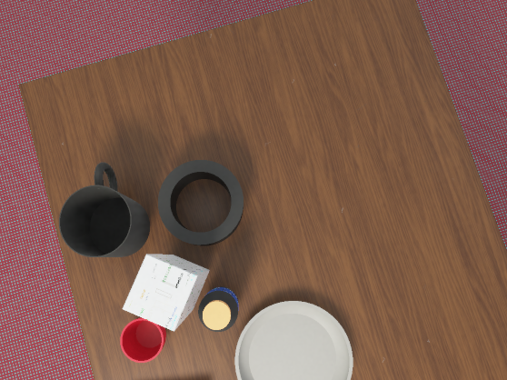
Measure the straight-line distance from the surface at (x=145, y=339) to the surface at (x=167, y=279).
184 millimetres

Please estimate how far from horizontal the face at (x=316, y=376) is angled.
0°

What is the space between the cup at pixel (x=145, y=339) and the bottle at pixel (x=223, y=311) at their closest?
51 millimetres

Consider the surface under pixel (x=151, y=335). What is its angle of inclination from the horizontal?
0°

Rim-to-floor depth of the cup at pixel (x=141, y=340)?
45 millimetres

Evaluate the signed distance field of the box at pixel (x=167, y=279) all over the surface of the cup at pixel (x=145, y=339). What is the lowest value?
23 millimetres

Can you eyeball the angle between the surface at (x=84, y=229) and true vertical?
1°

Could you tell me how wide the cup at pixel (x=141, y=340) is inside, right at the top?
48 millimetres

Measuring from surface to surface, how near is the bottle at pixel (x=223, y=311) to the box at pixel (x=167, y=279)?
8 millimetres

